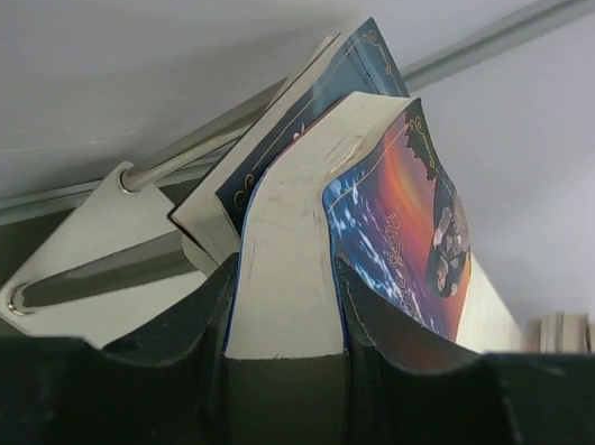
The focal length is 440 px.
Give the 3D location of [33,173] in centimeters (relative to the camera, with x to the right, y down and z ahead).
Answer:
(-24.7, -4.6, 39.8)

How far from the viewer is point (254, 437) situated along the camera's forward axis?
0.300ft

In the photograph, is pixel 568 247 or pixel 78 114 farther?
pixel 568 247

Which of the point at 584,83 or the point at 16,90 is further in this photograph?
the point at 584,83

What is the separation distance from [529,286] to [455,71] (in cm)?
28.6

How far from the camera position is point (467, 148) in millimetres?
558

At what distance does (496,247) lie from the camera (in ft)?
1.873

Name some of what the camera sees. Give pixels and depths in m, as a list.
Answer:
- blue sunset-cover paperback (401, 230): 0.204 m

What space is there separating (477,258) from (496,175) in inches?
4.49

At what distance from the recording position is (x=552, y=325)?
1.502 feet

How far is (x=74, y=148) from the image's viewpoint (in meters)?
0.381

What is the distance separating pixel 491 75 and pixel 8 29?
0.499 metres

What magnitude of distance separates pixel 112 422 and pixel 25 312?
383 millimetres

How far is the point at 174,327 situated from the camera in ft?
0.277

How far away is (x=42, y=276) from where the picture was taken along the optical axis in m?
0.384

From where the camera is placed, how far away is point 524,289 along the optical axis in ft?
1.857

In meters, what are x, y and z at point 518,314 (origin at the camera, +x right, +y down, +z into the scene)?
(0.286, 0.119, 0.580)

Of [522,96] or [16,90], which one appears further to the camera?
[522,96]
